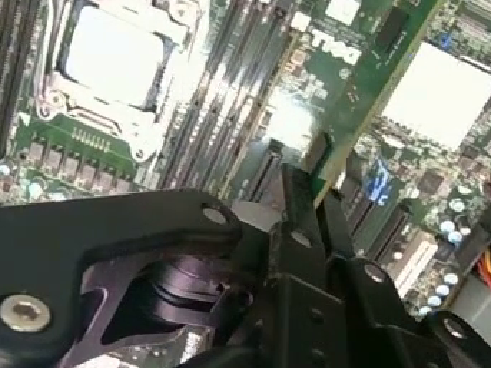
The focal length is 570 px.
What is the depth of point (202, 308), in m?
0.111
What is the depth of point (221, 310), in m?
0.113
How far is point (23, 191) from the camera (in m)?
0.338
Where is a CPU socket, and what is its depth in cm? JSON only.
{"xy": [125, 37], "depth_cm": 28.3}
